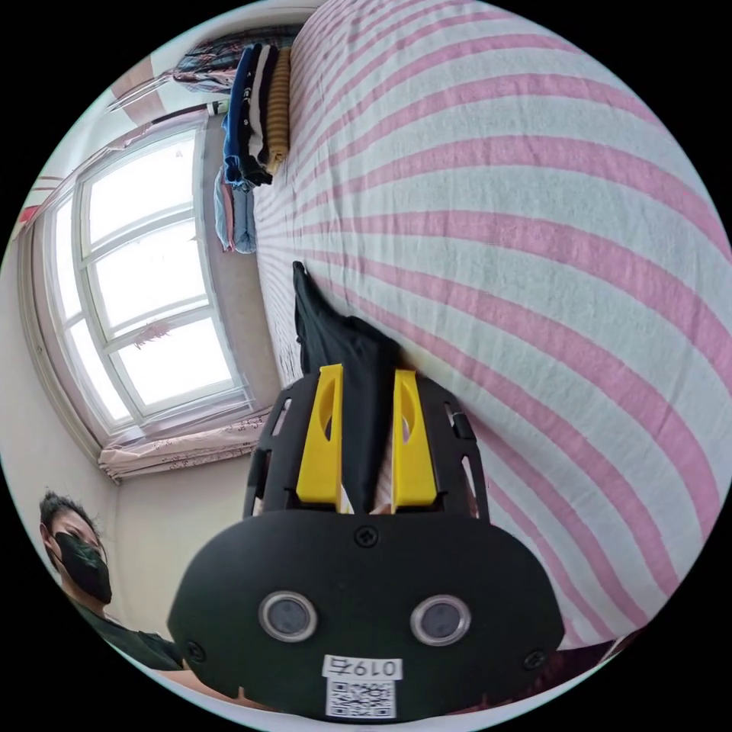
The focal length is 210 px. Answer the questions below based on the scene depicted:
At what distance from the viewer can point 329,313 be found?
0.272 metres

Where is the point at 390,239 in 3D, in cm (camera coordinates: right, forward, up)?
(1.6, 14.2, 9.9)

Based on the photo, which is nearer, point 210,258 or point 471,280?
point 471,280

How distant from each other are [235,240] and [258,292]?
664 mm

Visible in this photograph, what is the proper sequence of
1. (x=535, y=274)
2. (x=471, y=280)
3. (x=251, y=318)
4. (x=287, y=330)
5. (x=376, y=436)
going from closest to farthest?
(x=535, y=274)
(x=471, y=280)
(x=376, y=436)
(x=287, y=330)
(x=251, y=318)

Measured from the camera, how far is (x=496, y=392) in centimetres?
10.9

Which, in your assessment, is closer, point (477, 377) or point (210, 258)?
point (477, 377)

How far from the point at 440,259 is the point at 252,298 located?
193.5 centimetres

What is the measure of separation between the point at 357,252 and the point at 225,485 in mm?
2680

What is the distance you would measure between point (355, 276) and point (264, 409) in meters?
2.409

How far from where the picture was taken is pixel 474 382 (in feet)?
0.395

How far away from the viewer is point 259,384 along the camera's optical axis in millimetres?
2088

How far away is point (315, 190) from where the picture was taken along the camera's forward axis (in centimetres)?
22.1

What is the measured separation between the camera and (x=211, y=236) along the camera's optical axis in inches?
47.19

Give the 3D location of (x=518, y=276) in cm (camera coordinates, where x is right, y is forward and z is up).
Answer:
(6.6, 7.6, 4.2)

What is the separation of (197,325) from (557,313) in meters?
2.462

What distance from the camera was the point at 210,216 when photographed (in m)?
1.105

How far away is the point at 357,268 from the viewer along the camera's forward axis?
0.197 m

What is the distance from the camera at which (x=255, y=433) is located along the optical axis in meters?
2.043

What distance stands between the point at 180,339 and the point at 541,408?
2.570m

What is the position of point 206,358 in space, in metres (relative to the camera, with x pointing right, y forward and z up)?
(-1.772, 1.928, 0.140)

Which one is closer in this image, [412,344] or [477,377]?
[477,377]

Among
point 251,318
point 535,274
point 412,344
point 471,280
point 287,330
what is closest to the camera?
point 535,274
